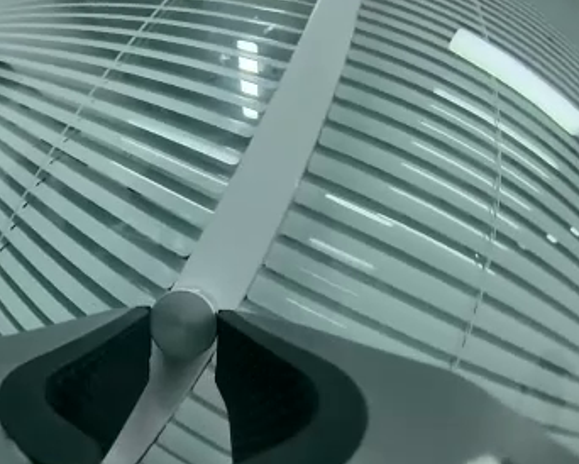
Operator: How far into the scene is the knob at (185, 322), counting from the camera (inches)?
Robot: roughly 4 inches
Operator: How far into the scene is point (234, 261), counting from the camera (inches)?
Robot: roughly 5 inches
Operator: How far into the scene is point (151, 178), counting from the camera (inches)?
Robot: roughly 6 inches
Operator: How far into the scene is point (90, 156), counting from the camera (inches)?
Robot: roughly 6 inches
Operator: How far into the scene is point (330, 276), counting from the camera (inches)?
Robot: roughly 6 inches
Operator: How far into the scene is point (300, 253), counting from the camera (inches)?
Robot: roughly 6 inches
